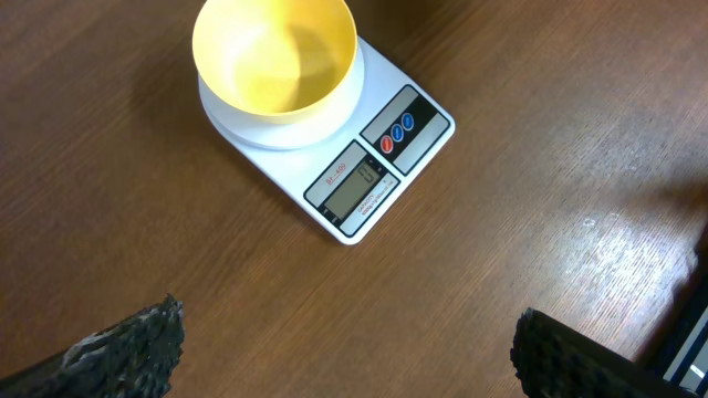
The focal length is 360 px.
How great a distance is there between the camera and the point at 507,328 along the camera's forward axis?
30.9 cm

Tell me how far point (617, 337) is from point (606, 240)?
0.280 feet

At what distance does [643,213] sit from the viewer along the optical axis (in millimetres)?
336

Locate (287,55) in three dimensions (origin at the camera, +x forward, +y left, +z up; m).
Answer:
(0.305, 0.057, 0.123)

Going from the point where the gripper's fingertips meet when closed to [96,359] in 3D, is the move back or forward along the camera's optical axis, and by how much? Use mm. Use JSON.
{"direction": "back", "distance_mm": 31}

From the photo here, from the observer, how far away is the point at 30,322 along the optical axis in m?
0.293

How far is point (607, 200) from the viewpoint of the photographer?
337mm

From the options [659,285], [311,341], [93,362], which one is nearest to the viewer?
[93,362]

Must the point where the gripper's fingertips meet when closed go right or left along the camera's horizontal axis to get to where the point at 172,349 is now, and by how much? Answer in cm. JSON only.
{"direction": "left", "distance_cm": 4.5}

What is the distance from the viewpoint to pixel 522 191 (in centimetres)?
33.4

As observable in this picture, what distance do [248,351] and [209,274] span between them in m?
0.072

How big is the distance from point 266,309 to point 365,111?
19.1 centimetres

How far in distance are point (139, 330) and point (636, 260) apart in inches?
15.59

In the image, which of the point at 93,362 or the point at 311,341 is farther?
the point at 311,341

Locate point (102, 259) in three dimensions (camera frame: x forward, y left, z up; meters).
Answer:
(0.306, 0.216, -0.051)

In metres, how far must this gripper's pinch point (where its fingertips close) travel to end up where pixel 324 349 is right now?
0.225

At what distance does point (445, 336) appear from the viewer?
1.002ft

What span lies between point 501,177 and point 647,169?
0.147 meters

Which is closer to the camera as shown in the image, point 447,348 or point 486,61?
point 447,348

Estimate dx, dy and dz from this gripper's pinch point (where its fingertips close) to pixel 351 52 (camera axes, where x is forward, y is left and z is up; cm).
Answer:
(17.2, 0.1, 14.3)

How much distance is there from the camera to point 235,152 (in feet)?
1.080

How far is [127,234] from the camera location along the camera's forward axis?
1.019 ft

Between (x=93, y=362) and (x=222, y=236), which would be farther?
(x=222, y=236)

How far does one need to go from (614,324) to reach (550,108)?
0.680ft

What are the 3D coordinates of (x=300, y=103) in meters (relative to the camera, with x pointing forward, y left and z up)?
(0.296, 0.044, 0.079)

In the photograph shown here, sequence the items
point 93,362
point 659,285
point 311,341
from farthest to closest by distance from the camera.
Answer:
1. point 659,285
2. point 311,341
3. point 93,362

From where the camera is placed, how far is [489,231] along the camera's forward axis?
325 mm
